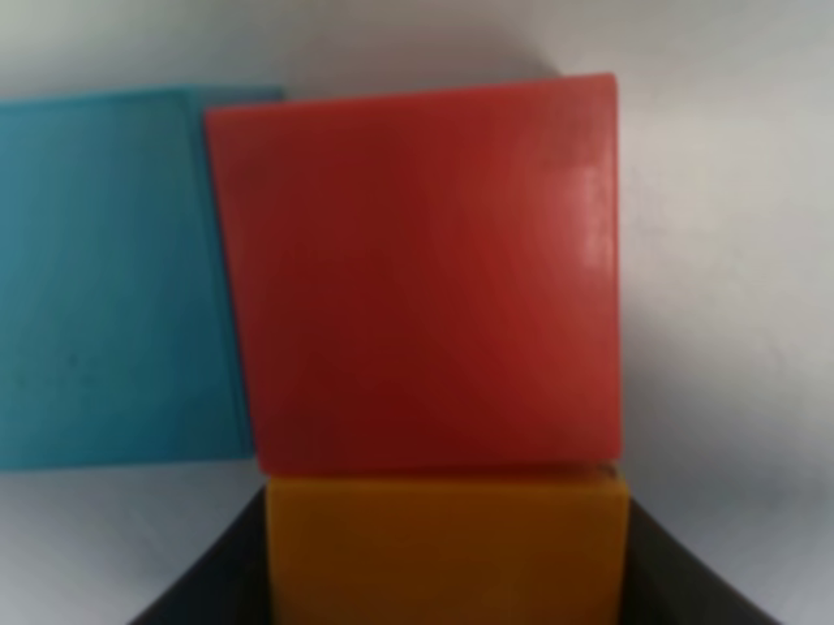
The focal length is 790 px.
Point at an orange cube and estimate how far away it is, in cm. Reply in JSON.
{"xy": [445, 555], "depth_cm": 9.1}
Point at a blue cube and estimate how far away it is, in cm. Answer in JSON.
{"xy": [116, 274], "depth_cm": 9.0}
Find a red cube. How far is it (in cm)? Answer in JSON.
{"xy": [417, 274], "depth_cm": 8.6}
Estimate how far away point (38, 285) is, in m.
0.091
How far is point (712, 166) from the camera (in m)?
0.121
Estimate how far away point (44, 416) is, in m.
0.095
